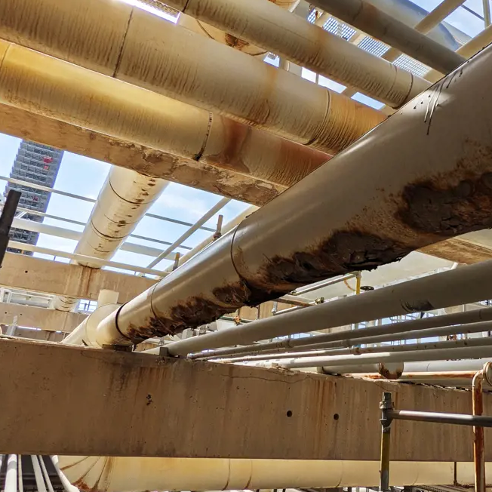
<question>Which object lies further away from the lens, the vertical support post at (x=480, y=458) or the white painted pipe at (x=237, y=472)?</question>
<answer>white painted pipe</answer>
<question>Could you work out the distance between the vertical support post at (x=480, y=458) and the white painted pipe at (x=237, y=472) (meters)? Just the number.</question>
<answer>2.07</answer>
